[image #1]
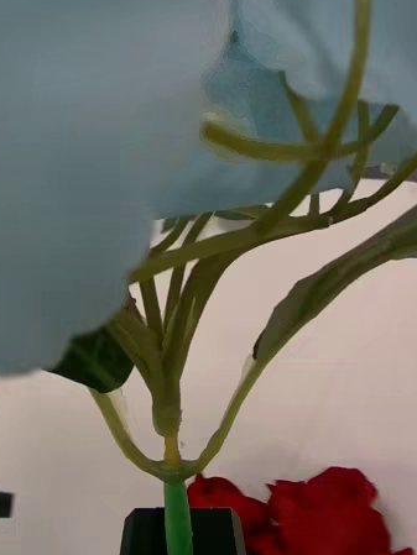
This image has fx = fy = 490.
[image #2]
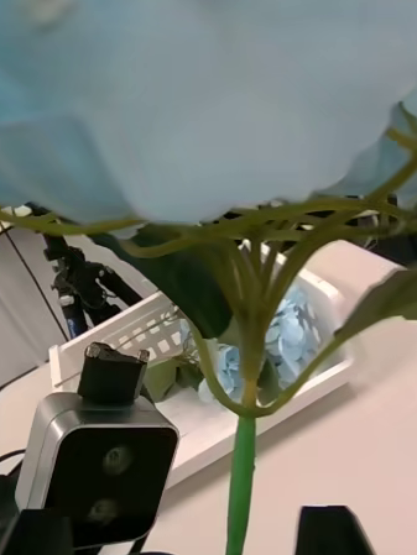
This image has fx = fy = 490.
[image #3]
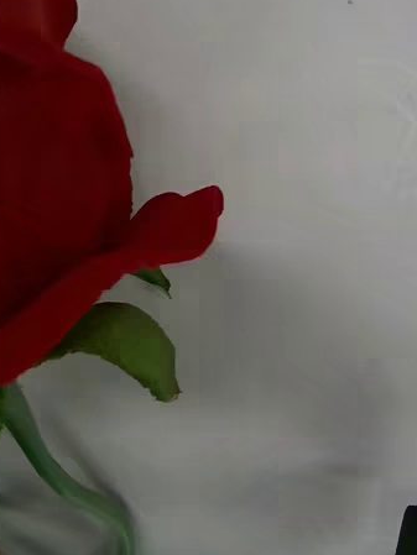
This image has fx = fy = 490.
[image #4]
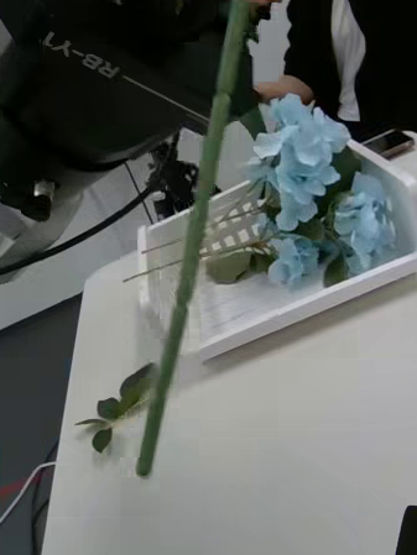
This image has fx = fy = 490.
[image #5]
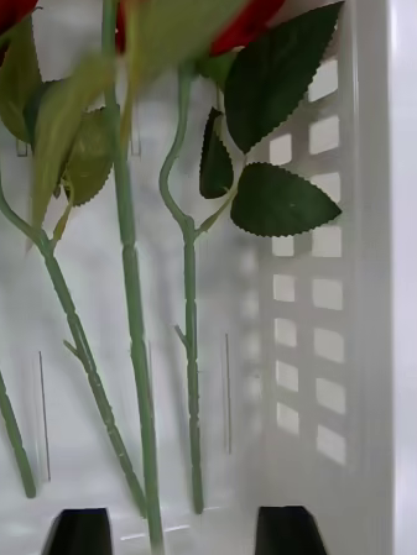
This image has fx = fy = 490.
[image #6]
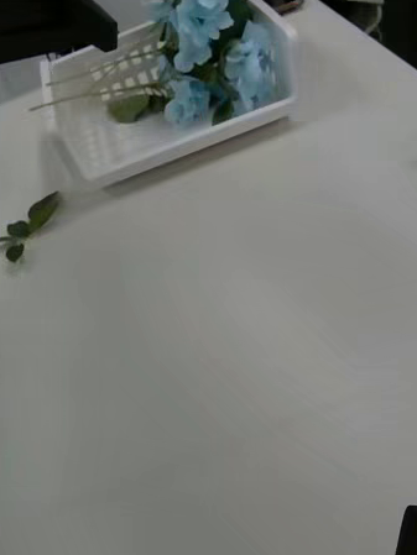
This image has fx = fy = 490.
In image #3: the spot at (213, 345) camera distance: 10.7 centimetres
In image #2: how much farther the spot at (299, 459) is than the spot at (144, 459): 40.3 centimetres
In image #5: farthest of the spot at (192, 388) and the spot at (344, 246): the spot at (192, 388)
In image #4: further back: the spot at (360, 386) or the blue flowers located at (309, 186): the blue flowers located at (309, 186)
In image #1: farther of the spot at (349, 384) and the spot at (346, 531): the spot at (349, 384)
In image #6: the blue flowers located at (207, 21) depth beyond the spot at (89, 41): 34.8 centimetres
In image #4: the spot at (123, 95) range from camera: 19.1 centimetres
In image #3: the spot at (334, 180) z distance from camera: 10.0 centimetres
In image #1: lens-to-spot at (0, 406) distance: 56.1 centimetres
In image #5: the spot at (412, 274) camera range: 20.2 centimetres
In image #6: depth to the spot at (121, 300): 59.0 centimetres
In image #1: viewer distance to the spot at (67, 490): 45.0 centimetres
